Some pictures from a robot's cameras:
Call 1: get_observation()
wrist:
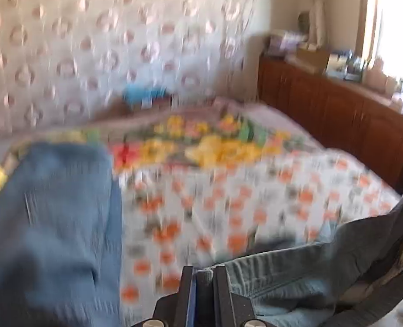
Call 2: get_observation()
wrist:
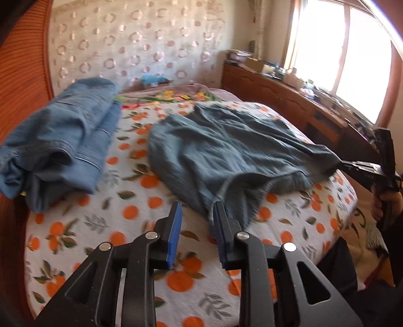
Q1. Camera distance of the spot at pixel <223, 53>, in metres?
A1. 1.7 meters.

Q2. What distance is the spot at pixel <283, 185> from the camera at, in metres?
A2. 0.2 meters.

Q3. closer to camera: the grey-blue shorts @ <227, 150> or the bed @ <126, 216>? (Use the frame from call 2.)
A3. The bed.

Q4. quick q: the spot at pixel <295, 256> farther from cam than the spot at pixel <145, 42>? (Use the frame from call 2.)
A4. No.

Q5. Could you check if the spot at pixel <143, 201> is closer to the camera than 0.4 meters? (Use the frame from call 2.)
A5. Yes.

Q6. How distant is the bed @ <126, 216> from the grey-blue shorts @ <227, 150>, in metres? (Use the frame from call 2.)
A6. 0.2 meters.

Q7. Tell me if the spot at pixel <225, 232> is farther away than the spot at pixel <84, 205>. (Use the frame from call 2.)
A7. No.

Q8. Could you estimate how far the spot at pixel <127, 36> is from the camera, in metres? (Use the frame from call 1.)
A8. 1.6 meters.

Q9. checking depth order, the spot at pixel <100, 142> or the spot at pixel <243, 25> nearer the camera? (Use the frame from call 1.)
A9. The spot at pixel <100, 142>.

